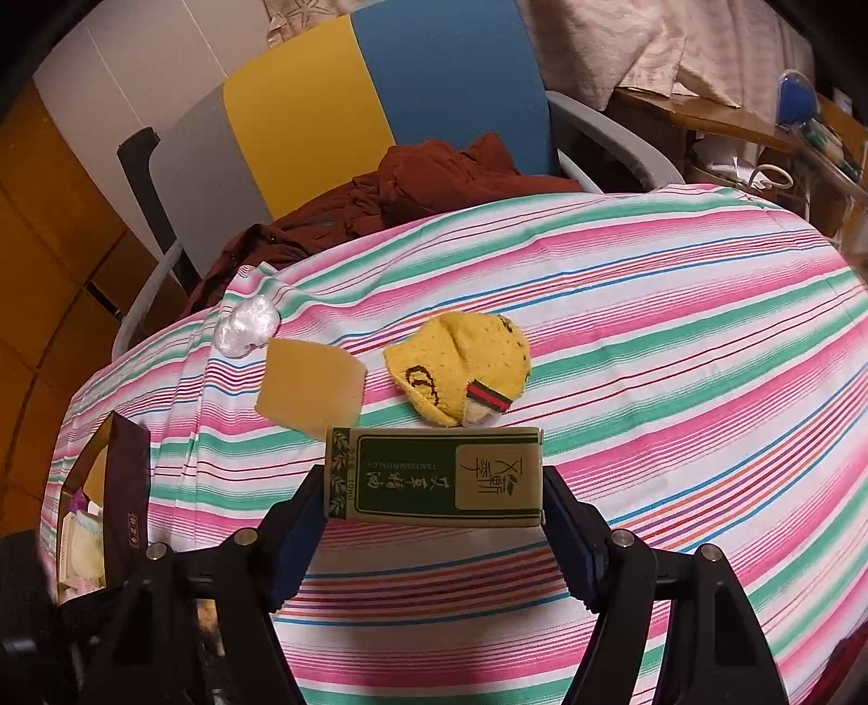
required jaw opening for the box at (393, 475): 3.0cm.
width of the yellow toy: 6.8cm.
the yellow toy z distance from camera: 16.2cm.
